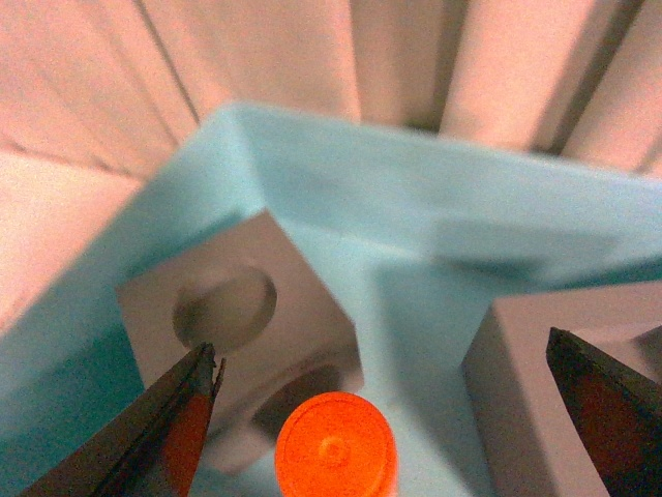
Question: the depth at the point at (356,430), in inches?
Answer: About 6.1 inches from the camera.

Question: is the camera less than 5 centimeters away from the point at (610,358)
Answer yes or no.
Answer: No

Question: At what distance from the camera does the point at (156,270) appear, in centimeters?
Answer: I'd estimate 20.9 centimeters.

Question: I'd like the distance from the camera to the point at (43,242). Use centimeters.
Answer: Its depth is about 34.7 centimeters.

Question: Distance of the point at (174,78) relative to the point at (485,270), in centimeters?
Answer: ~24.1 centimeters

